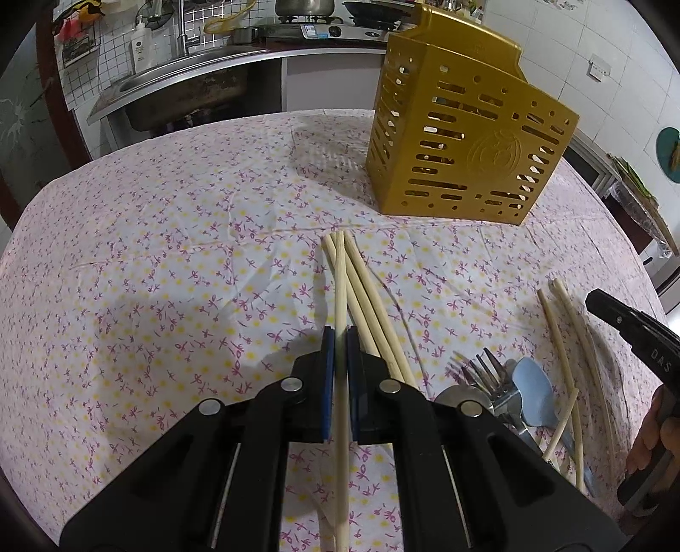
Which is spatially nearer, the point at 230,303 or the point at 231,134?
the point at 230,303

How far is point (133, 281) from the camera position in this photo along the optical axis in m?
0.14

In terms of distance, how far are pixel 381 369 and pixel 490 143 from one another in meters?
0.16

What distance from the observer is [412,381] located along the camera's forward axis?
0.405 feet

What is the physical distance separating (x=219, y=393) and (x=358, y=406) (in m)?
0.08

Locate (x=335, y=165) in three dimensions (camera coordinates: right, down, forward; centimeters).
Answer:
(-0.4, -9.4, 22.4)

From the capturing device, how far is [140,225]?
0.537 ft

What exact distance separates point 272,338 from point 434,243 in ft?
0.42

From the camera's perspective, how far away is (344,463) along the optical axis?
9.8cm

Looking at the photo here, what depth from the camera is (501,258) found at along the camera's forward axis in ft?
0.60

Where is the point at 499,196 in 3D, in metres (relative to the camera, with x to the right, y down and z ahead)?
(0.133, -0.062, 0.185)

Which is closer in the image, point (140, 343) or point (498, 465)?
point (498, 465)

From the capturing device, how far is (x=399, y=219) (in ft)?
0.64

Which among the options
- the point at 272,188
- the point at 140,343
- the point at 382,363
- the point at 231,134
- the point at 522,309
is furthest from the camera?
the point at 231,134

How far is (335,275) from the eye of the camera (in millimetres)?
157

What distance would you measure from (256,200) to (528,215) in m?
0.27

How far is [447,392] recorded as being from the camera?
120mm

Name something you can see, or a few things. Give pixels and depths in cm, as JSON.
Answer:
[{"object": "pale blue spoon", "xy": [533, 391], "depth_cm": 12.1}, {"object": "yellow slotted holder", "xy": [463, 140], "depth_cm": 14.4}, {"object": "flowered worktop", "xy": [170, 255], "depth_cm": 15.3}, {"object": "single chopstick", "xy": [340, 293], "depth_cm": 14.7}]
